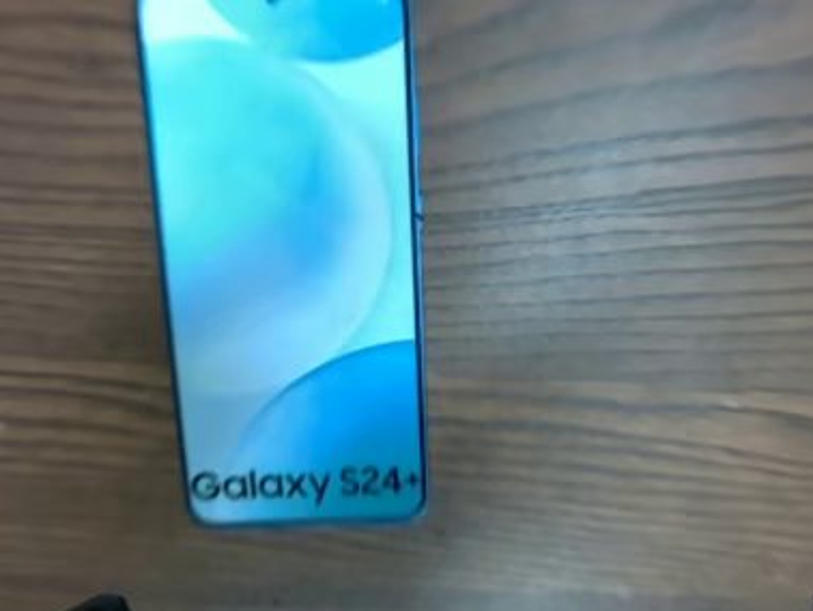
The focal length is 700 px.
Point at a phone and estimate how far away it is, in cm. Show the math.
Position in the image: (280, 89)
Edges: (163, 267), (421, 252)
Size in the image = √((421 - 163)² + (267 - 252)²) = 258 px
Real size ≈ 7.4 cm
Depth = focal length · real size / size in the image = 700 · 7.4 / 258 = 20.1 cm
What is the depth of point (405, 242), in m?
0.203
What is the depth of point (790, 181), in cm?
21.6
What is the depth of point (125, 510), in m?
0.223
